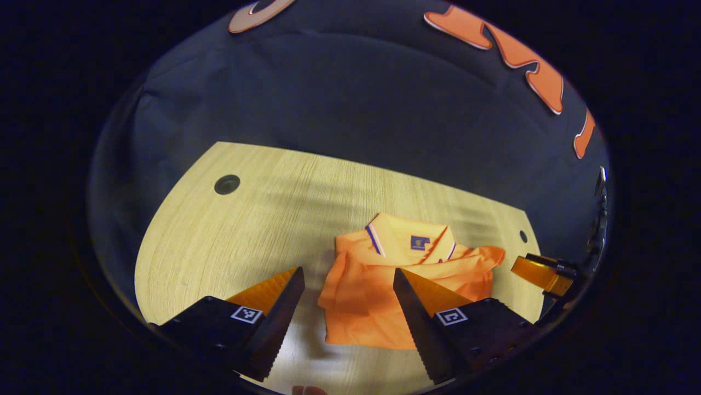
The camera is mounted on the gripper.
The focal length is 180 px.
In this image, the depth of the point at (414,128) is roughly 28.4 cm.
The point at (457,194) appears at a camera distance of 40.5 cm.
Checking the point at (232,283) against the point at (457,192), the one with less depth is the point at (232,283).
